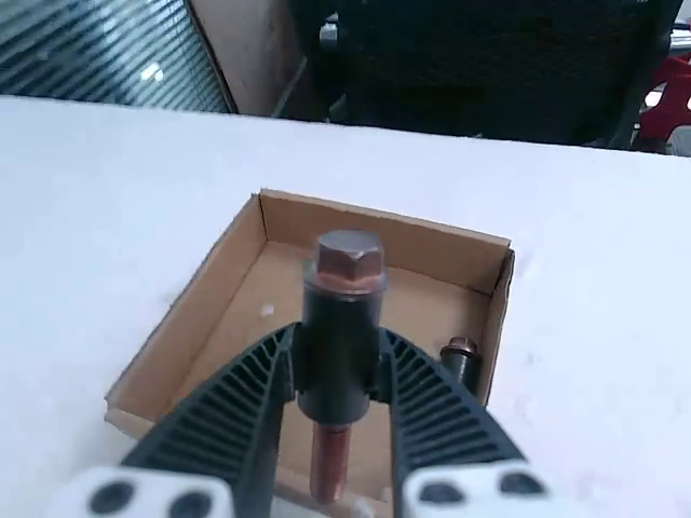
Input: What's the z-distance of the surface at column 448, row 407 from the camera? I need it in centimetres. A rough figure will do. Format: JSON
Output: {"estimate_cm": 10}
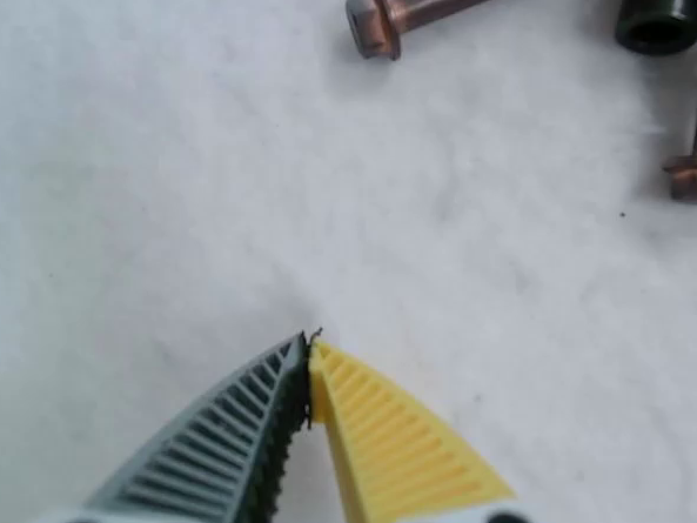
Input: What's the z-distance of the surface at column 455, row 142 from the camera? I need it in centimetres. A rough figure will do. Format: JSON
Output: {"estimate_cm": 16}
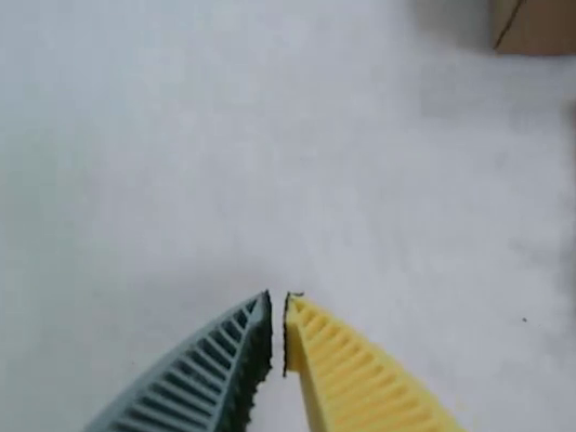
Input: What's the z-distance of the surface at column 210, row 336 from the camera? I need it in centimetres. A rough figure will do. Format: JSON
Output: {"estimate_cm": 11}
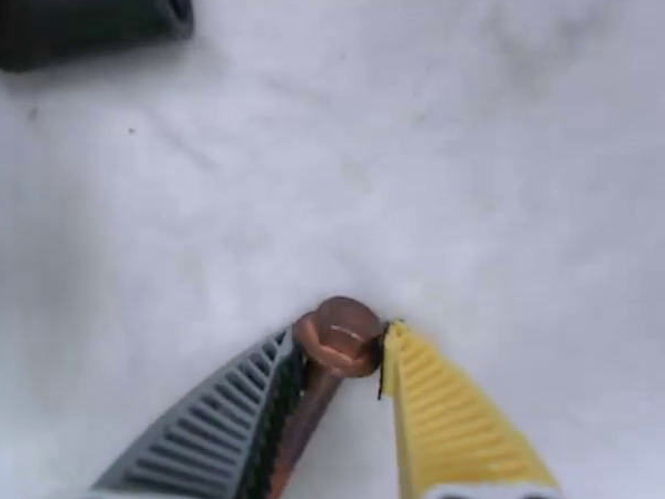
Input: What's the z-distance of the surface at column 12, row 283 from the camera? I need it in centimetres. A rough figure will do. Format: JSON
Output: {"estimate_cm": 15}
